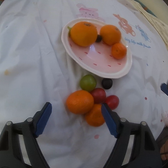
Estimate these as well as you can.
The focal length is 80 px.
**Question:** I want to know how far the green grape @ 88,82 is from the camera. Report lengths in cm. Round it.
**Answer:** 14 cm

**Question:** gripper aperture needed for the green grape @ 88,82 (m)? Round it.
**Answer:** 0.03 m

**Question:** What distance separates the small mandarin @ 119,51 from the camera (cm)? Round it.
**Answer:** 16 cm

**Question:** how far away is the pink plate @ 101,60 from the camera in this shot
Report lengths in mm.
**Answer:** 183 mm

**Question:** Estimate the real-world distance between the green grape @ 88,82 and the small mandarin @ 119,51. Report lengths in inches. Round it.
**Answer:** 5 in

